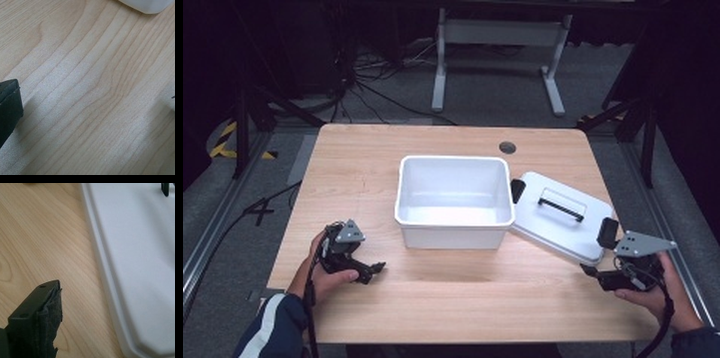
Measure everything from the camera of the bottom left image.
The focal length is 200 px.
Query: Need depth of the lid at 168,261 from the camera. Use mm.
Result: The camera is 166 mm from the lid at 168,261.
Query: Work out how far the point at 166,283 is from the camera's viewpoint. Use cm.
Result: 15.4 cm or so.
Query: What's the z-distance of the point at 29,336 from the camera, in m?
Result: It's about 0.069 m away.
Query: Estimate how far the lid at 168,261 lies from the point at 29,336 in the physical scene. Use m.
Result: The distance is about 0.136 m.
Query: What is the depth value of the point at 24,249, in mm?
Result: Close to 189 mm.
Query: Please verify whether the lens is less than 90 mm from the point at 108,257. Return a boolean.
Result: False
